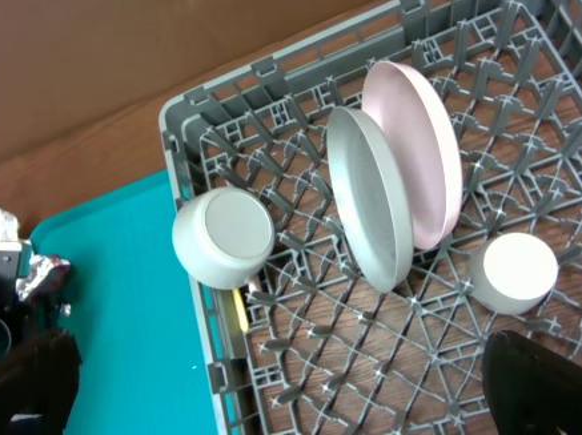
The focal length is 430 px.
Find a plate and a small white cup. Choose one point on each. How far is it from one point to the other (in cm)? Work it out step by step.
Plate: at (404, 104), depth ≈ 42.2 cm
Small white cup: at (223, 230), depth ≈ 46.2 cm
Difference in the image plane ≈ 22.2 cm
Depth difference = 46.2 − 42.2 = 4.0 cm
Straight-line distance = √(difference in the image plane² + depth difference²) = √(22.2² + 4.0²) = 22.6 cm
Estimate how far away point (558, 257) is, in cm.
43.1
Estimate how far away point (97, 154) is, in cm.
70.5
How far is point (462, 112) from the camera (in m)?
0.53
